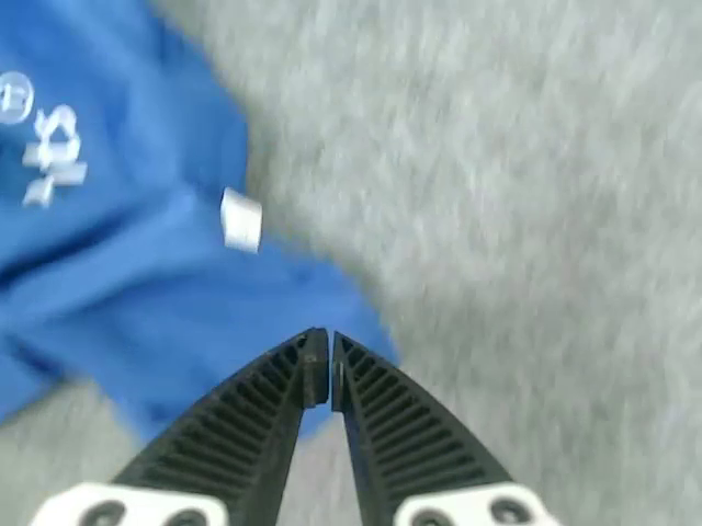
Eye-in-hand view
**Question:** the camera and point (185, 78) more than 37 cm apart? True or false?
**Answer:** False

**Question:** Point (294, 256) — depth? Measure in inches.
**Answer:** About 7.1 in

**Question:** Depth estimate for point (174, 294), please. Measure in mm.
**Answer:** About 171 mm

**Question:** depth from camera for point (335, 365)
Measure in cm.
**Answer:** About 12.3 cm

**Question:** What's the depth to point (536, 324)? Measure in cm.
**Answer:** About 20.5 cm

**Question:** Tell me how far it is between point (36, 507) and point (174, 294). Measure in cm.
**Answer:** About 10.3 cm

